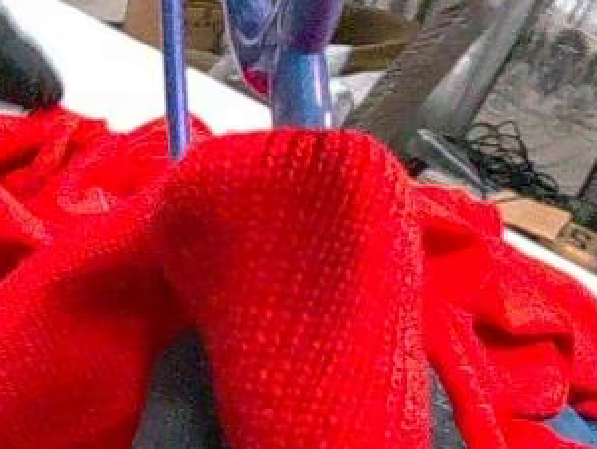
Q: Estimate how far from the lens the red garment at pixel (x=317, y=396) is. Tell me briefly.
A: Around 2.2 inches.
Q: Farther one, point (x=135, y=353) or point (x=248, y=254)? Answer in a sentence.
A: The farther one is point (x=135, y=353).
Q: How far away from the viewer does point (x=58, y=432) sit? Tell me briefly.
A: Approximately 3.7 inches.
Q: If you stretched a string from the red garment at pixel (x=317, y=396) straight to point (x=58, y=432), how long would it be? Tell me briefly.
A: About 2.0 inches apart.
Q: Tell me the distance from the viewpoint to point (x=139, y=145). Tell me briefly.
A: Roughly 13.5 inches.
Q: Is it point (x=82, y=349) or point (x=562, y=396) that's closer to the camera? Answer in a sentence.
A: Point (x=82, y=349) is the nearer one.
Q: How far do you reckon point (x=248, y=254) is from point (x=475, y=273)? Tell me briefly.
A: Best guess: 9.9 inches.
